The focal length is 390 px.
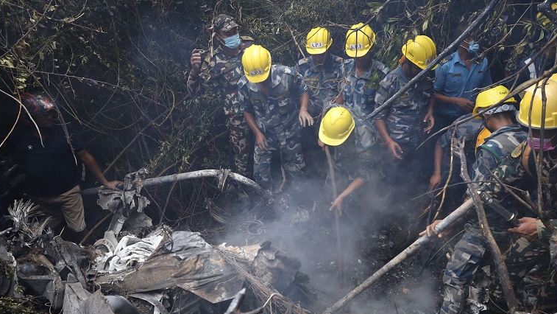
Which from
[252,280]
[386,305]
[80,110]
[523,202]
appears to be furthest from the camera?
[80,110]

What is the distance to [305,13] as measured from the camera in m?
6.40

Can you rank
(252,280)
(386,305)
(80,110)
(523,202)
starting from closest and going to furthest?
1. (523,202)
2. (252,280)
3. (386,305)
4. (80,110)

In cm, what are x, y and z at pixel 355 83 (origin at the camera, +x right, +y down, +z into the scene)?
(110, -101, 551)

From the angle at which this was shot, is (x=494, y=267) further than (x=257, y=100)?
No

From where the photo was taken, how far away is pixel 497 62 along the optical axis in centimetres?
528

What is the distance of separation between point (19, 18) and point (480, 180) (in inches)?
202

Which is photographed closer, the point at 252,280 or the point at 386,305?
the point at 252,280

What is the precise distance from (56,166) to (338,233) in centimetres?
363

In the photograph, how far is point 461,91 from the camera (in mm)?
5065

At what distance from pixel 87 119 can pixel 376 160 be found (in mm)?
4002

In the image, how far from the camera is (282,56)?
689 cm

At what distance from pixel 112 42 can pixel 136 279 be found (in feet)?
10.9

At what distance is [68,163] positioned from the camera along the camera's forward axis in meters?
5.16

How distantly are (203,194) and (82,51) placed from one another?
253 centimetres

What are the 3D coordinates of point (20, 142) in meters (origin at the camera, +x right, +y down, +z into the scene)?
(-3.06, -0.16, 4.90)

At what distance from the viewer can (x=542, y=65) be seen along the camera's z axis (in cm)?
389

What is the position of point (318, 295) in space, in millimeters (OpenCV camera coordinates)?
(486, 1647, 4539)

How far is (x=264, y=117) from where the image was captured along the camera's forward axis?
5.86 m

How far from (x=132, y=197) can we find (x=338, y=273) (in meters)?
2.83

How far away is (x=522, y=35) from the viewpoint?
4.72m

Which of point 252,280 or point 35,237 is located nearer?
point 252,280

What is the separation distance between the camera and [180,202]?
6.16 meters
